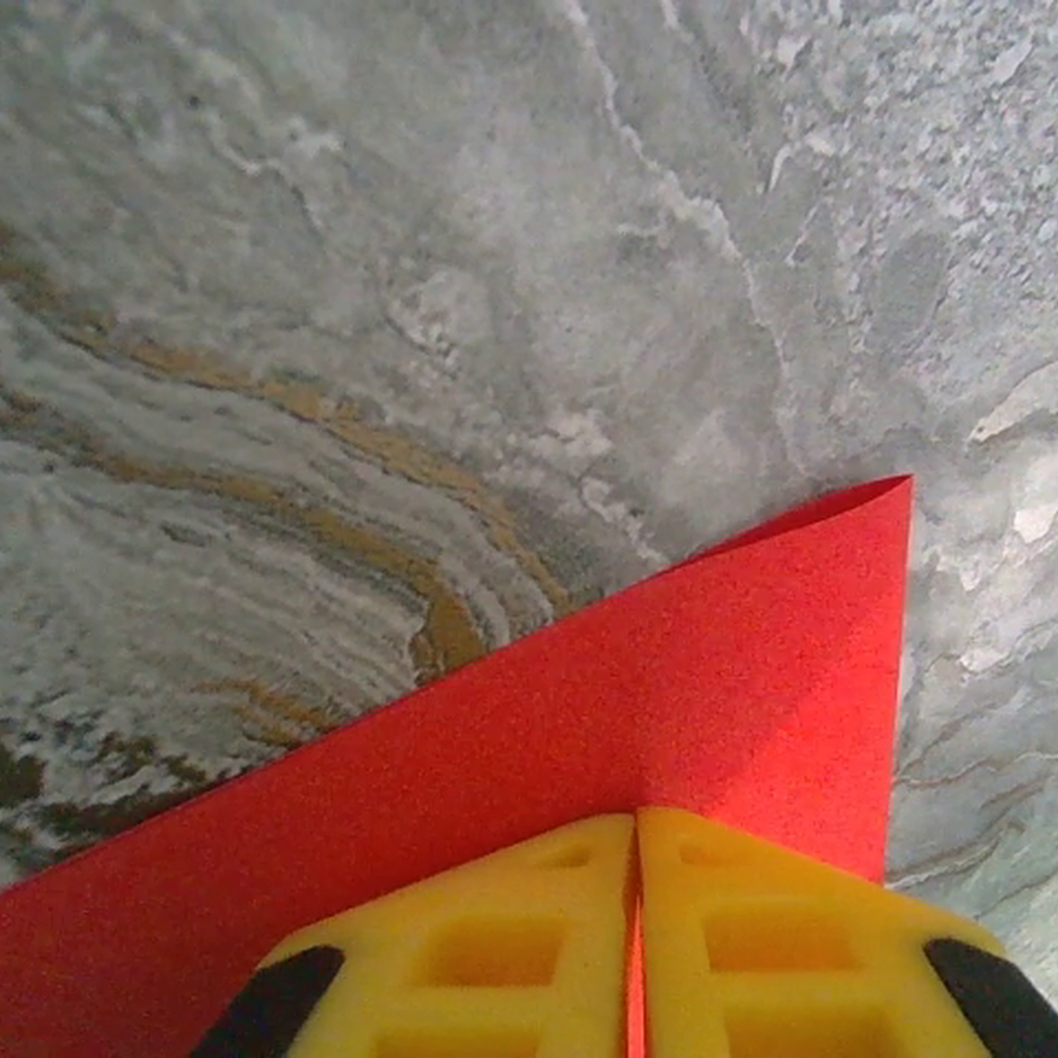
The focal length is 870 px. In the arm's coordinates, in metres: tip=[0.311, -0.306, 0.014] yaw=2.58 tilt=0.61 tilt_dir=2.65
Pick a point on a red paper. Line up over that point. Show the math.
Red paper: at (726, 688)
Where the gripper would land: (624, 855)
Gap right in the image ≈ 0.011 m
Gap up in the image ≈ 0.018 m
Image right, in the arm's axes = (cos(yaw), sin(yaw)) = (cos(2.58), sin(2.58)) = (-0.846, 0.533)
Image up, in the arm's axes = (-sin(yaw), cos(yaw)) = (-0.533, -0.846)
Move = gap right × image right + gap up × image up = 0.011 × (-0.846, 0.533) + 0.018 × (-0.533, -0.846) = (-0.019, -0.009) m
Target = tip + move = (0.311, -0.306) + (-0.019, -0.009) = (0.292, -0.315) m
Length of the move = √((-0.019)² + (-0.009)²) = 0.021 m
Lined up before moving (within 0.02 m)? 0.021 ≥ 0.02, so no
